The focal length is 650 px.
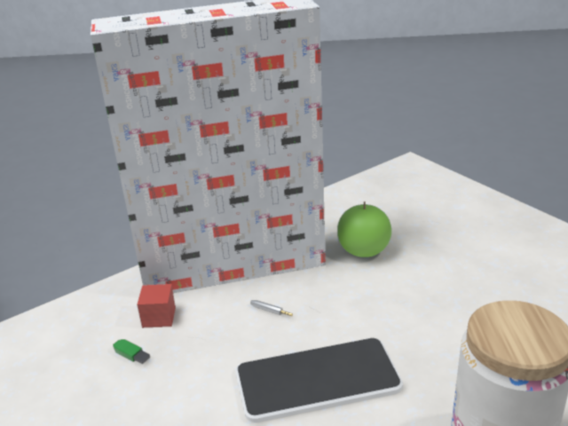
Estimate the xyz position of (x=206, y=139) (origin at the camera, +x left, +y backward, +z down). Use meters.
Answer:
(0.080, -0.665, -0.075)

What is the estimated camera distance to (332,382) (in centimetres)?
61.3

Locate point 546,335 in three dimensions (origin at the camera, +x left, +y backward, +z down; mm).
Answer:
(-192, -481, 90)

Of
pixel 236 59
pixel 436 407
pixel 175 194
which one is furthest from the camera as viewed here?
pixel 175 194

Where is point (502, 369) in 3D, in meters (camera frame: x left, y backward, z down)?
(-0.155, -0.465, 0.111)

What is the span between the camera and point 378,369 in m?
0.62

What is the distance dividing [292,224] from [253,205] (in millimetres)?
55

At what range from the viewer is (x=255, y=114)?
663 mm

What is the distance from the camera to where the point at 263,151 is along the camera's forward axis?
687 mm

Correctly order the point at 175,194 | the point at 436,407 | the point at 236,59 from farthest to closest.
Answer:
the point at 175,194
the point at 236,59
the point at 436,407

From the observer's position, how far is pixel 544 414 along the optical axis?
1.565ft

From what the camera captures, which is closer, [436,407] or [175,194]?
[436,407]

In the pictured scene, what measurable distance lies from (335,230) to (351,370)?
0.851ft

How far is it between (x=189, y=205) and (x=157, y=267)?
86 millimetres

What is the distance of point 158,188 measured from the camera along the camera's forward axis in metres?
0.68

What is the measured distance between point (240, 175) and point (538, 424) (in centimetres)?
37.2

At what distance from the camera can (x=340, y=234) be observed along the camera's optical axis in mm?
778

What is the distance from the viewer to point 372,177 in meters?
0.97

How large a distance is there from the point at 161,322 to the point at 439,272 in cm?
32.4

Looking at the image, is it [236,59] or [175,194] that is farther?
[175,194]

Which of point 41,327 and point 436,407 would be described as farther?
point 41,327

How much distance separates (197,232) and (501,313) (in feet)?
1.13

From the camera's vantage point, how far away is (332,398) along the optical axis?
1.955 feet
